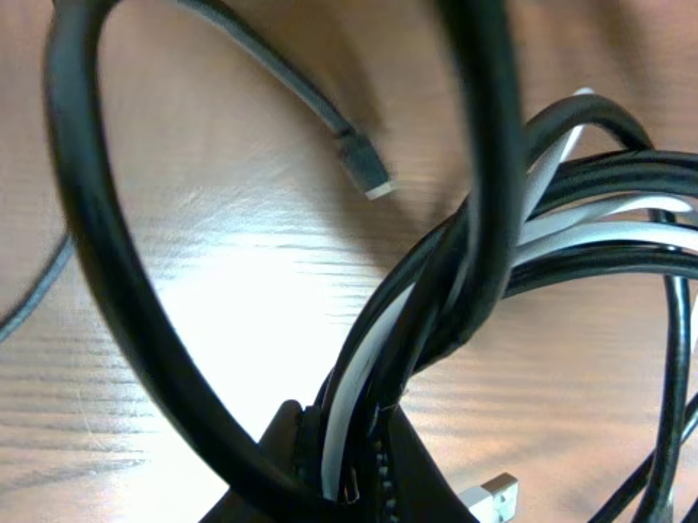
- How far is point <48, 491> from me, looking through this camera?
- roughly 20.1 centimeters
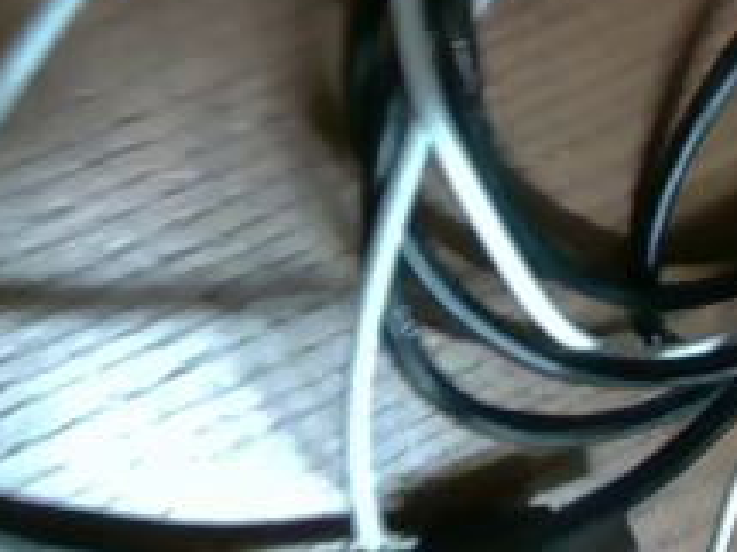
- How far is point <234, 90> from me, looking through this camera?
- roughly 14.8 centimeters
